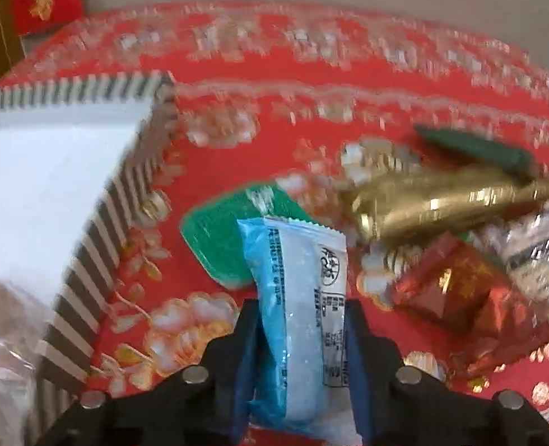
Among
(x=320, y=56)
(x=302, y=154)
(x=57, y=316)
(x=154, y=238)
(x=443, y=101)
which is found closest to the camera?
(x=57, y=316)

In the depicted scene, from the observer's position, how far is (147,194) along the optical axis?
0.175m

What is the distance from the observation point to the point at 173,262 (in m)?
0.152

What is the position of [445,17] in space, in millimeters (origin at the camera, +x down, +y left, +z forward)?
(-365, -294, 470)

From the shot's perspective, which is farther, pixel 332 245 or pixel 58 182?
pixel 58 182

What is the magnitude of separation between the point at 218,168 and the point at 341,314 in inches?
4.65

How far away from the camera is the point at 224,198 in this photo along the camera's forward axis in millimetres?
155

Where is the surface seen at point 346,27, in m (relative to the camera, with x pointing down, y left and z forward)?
(-0.256, -0.090, 0.390)

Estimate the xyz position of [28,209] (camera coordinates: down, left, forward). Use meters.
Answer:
(-0.008, 0.146, 0.165)

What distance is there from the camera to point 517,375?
11.8 centimetres

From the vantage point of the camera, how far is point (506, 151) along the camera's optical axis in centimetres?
18.3

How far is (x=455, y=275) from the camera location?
0.124 meters

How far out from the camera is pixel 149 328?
5.14 inches

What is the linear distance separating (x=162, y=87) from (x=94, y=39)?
0.910ft

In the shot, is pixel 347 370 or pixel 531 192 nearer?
pixel 347 370

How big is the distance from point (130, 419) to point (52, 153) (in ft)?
0.642

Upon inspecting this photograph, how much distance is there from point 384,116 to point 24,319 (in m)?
0.258

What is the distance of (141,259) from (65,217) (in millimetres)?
57

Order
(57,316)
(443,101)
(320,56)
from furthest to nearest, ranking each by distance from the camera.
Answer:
(320,56)
(443,101)
(57,316)

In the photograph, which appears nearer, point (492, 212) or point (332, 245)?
point (332, 245)

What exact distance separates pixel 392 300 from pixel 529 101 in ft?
1.169

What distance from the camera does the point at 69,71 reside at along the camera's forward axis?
28.9 cm

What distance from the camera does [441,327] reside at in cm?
13.4
